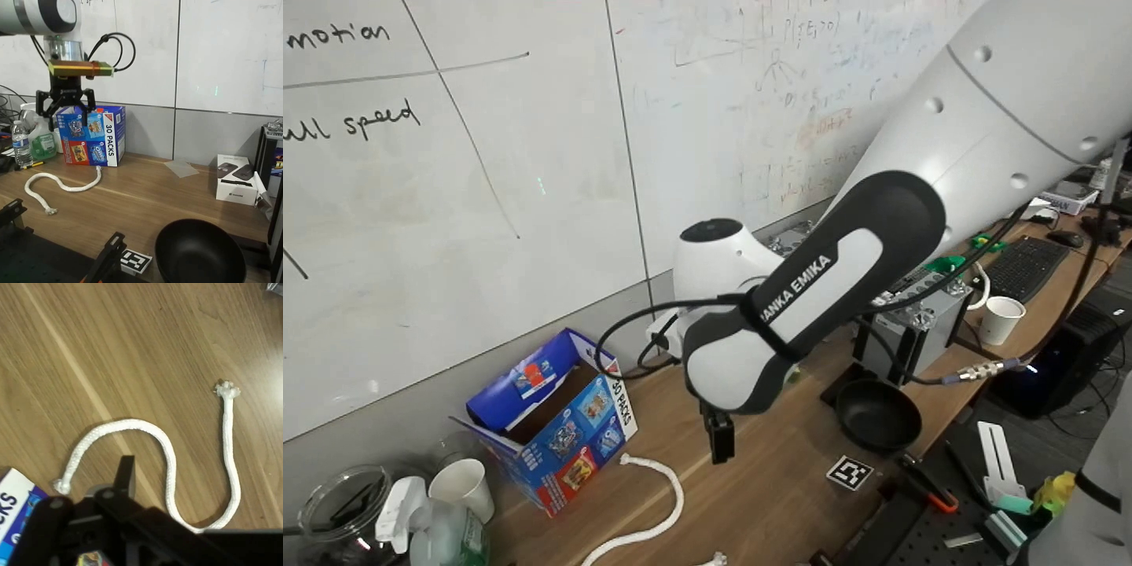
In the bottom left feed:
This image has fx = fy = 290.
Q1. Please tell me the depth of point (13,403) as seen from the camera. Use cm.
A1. Around 40.4 cm.

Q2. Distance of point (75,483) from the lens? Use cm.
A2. About 44.8 cm from the camera.

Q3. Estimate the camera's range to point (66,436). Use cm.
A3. Close to 42.0 cm.

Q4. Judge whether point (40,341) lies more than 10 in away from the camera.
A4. yes

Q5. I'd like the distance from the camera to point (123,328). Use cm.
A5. The depth is 36.8 cm.

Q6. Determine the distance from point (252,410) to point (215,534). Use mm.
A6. About 344 mm.

